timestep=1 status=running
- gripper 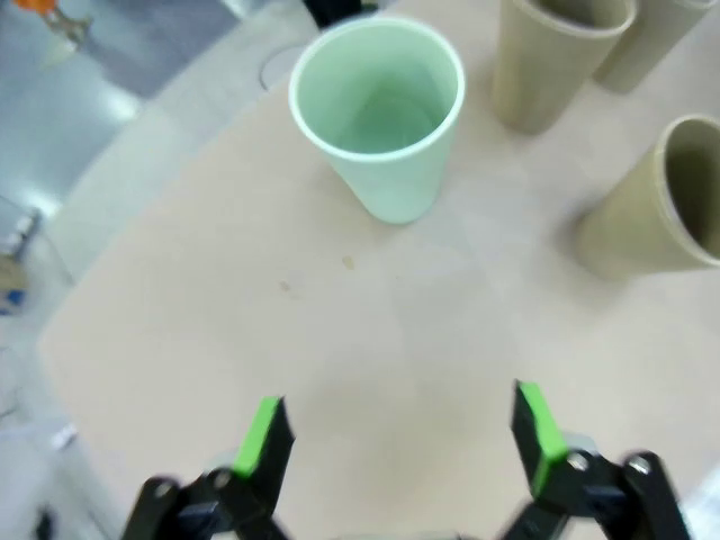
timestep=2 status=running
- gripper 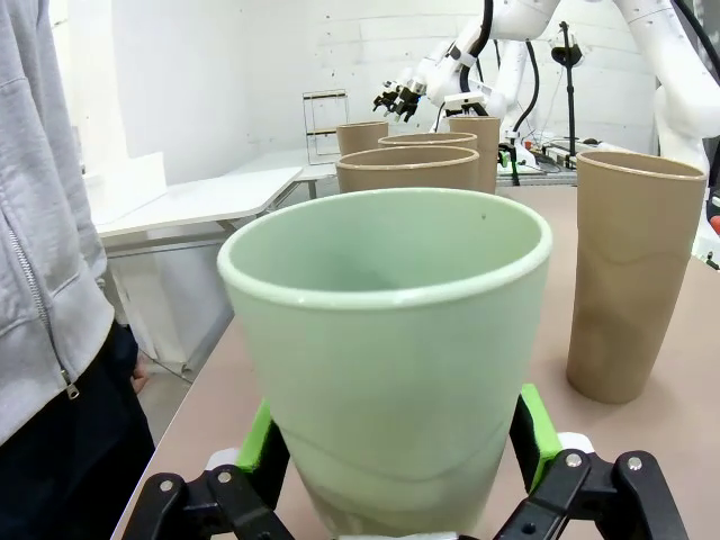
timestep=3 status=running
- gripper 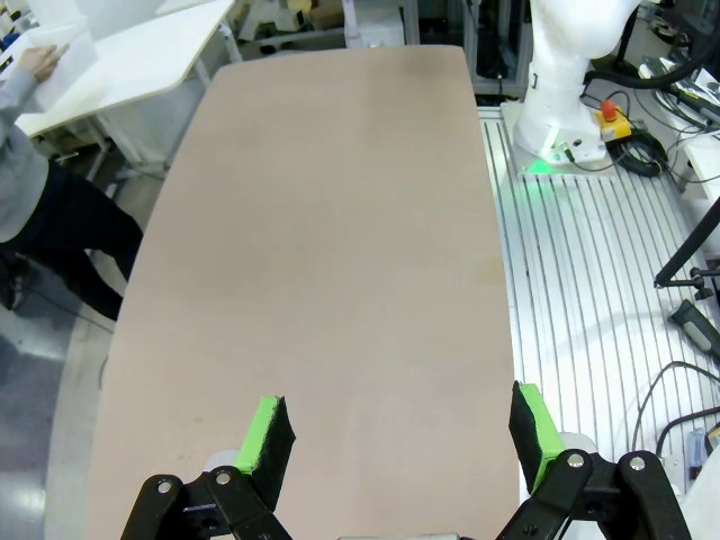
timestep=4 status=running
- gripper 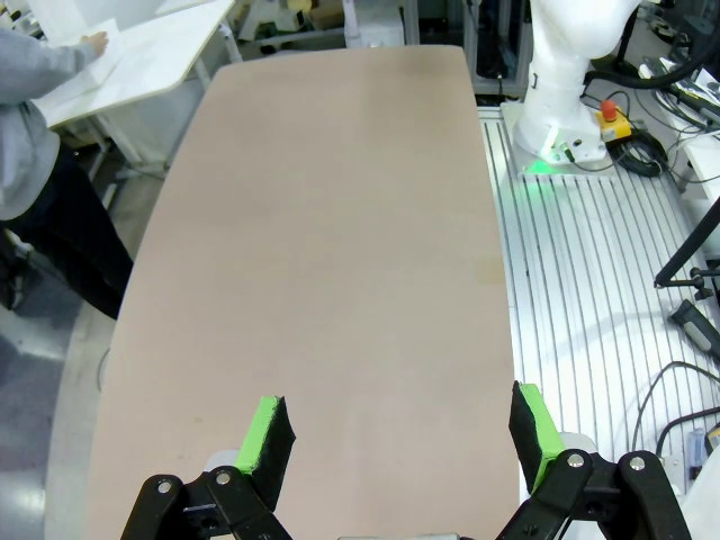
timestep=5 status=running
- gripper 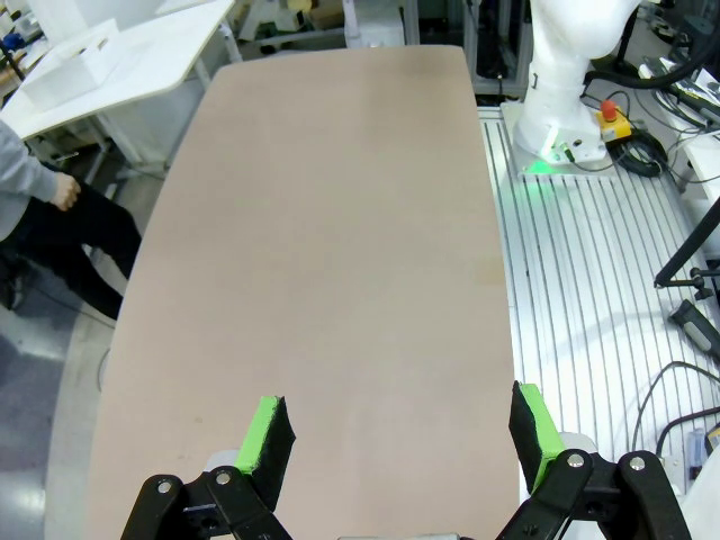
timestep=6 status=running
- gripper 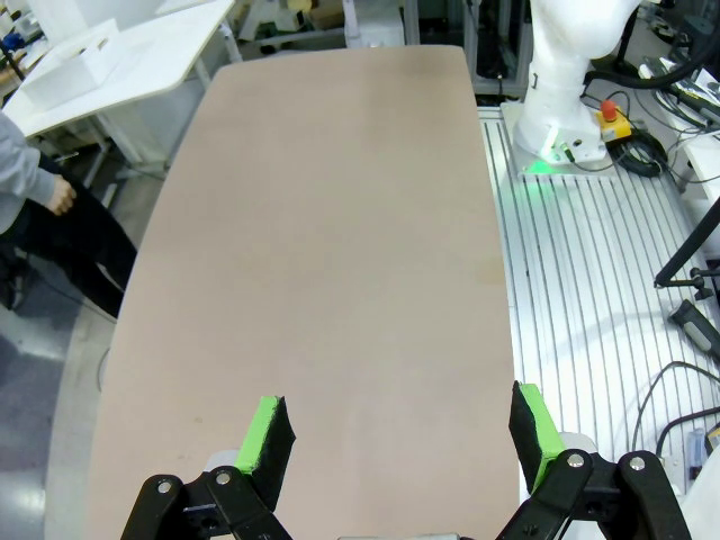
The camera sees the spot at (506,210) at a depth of seventy-six centimetres.
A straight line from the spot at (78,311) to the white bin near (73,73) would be one hundred twenty-three centimetres long.
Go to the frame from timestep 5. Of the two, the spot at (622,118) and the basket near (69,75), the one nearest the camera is the spot at (622,118).
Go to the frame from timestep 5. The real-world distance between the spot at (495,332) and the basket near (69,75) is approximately one hundred forty-three centimetres.
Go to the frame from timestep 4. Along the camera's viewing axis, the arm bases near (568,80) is sixty-five centimetres out.
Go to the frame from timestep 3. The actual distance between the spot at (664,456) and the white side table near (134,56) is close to one hundred seventy-eight centimetres.
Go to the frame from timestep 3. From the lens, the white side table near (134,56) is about one hundred eleven centimetres away.
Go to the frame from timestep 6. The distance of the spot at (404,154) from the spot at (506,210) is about twenty-four centimetres.
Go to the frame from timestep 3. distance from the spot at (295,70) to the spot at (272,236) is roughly forty-eight centimetres
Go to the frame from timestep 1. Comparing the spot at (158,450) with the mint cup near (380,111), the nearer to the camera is the mint cup near (380,111).
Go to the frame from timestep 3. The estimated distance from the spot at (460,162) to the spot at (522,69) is one hundred sixty-nine centimetres.
